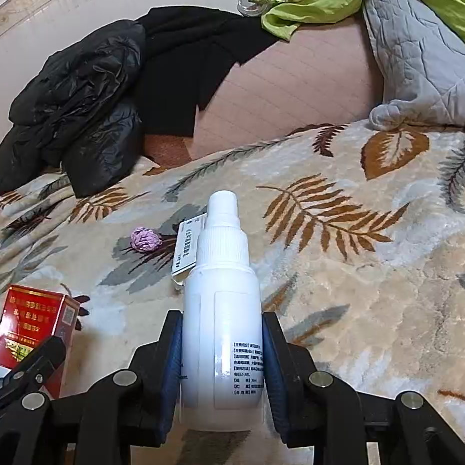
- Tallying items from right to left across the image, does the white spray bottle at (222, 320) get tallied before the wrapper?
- yes
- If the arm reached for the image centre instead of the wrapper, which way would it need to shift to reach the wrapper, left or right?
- left
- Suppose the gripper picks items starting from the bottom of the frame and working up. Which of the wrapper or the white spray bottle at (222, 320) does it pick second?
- the wrapper
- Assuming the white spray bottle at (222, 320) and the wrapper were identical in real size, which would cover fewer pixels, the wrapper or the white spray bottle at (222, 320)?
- the wrapper
